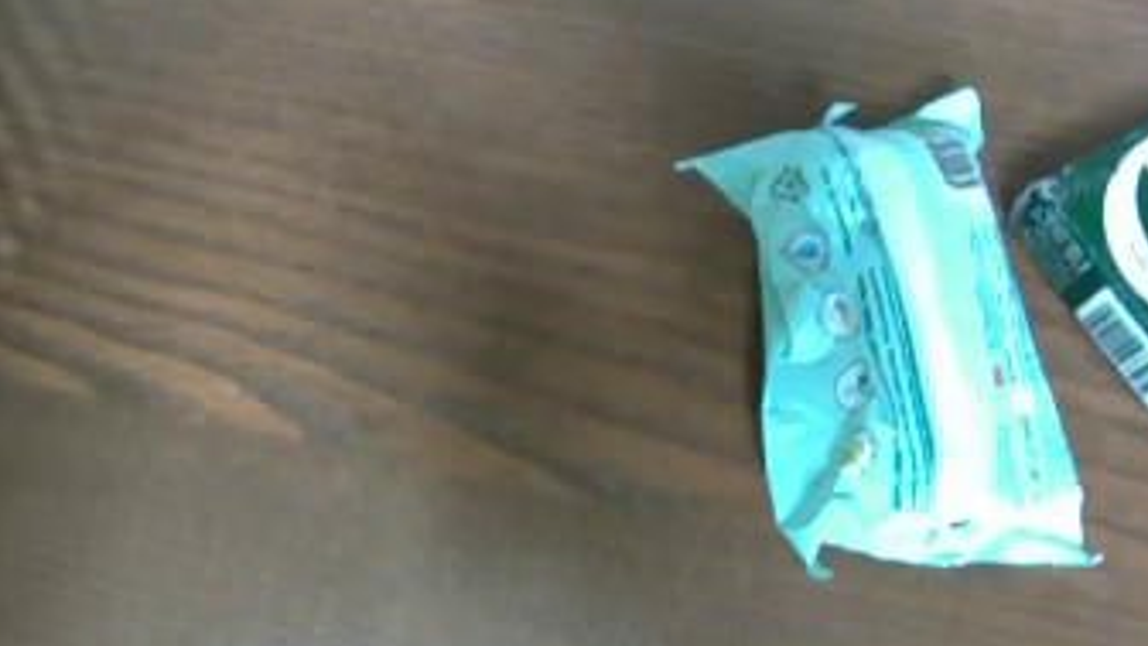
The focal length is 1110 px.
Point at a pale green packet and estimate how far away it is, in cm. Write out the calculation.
Pixel: (920, 469)
Edges: (827, 122), (944, 565)
Size in the image = sqrt((944 - 827)**2 + (565 - 122)**2) = 458 px
Actual size ~ 10.9 cm
Depth = focal length * actual size / size in the image = 1110 * 10.9 / 458 = 26.4 cm
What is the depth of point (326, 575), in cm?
28.8
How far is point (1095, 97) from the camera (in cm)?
30.7
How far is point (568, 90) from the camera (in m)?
0.322
